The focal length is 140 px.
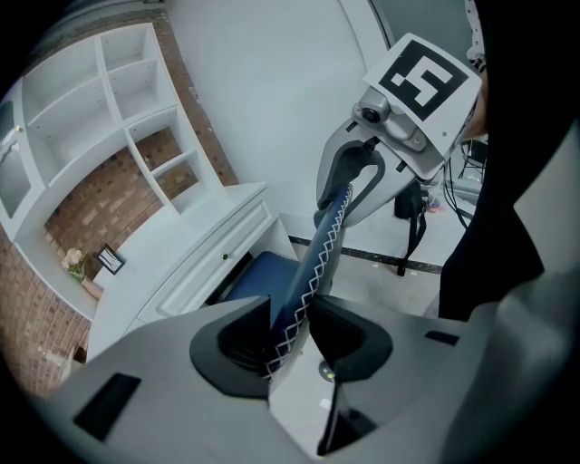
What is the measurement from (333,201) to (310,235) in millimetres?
947

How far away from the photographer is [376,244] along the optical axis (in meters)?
0.795

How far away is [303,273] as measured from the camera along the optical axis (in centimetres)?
11.5

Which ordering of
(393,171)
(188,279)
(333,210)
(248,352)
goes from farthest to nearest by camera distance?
(188,279) > (333,210) > (393,171) > (248,352)

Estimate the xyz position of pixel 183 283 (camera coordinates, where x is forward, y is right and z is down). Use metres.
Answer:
(0.320, -0.300, 0.151)

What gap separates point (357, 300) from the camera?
0.758 metres

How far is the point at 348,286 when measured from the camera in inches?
33.11

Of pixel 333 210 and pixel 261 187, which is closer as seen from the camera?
pixel 333 210

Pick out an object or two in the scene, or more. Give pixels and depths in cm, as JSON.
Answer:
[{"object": "backrest", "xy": [322, 250], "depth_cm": 12.3}]

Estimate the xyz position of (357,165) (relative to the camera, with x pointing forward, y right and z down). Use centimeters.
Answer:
(16.3, 9.3, -8.8)

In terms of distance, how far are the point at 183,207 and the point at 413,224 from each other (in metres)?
1.266

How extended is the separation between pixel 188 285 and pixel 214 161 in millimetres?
946

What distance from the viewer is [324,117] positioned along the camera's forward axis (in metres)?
0.482

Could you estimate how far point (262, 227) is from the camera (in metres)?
0.542

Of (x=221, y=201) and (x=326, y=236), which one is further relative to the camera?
(x=221, y=201)

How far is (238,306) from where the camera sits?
8.2 cm

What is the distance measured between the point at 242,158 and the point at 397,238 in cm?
116.5

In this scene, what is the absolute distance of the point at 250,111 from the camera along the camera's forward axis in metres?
0.615
